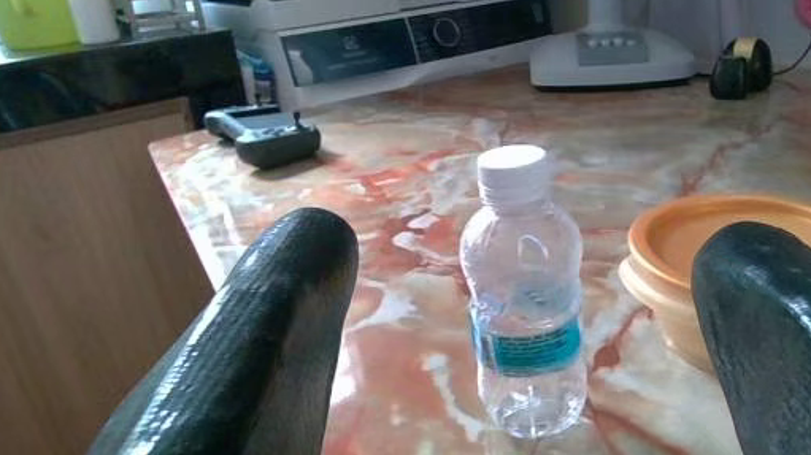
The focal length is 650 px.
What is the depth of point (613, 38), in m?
0.949
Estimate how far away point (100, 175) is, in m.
1.038
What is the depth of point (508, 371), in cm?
28.6
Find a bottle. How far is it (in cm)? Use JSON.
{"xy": [521, 295], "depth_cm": 27.2}
